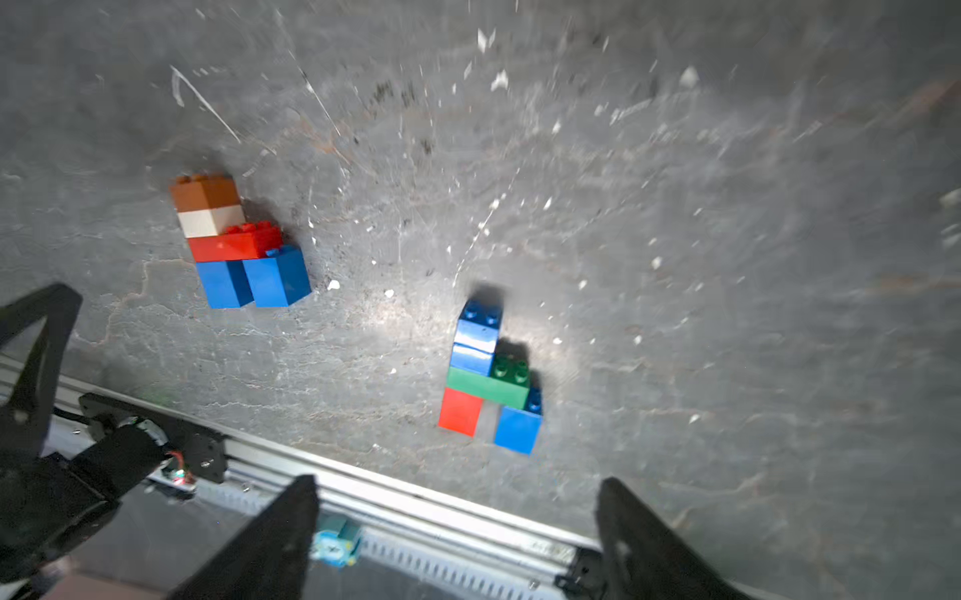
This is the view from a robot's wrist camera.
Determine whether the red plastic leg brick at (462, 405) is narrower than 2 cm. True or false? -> false
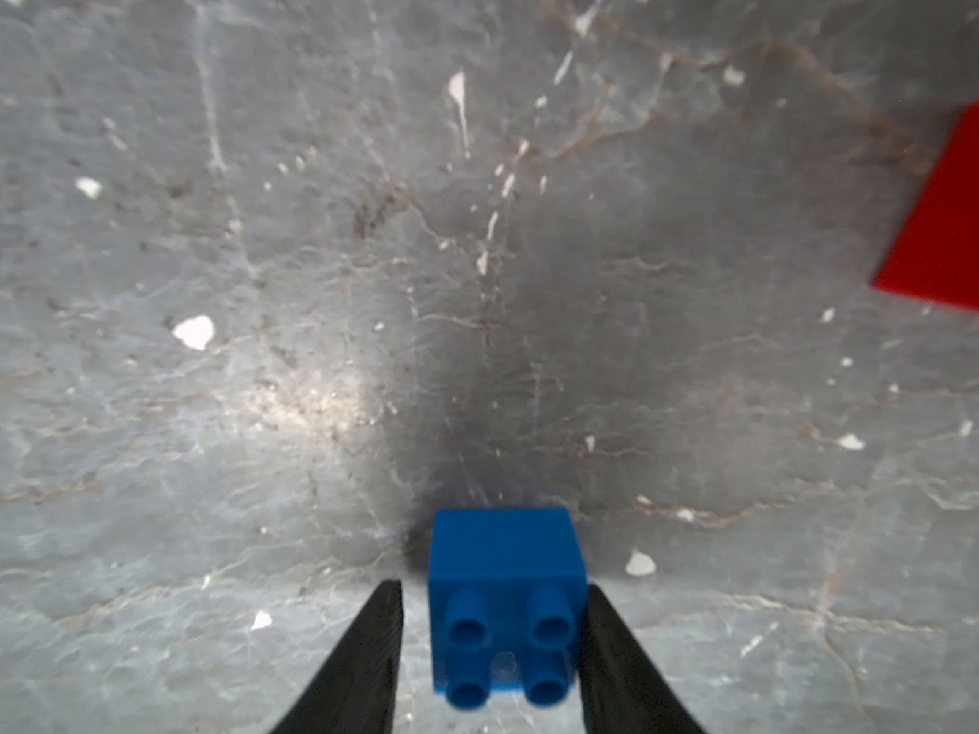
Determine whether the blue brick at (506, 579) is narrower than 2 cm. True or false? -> false
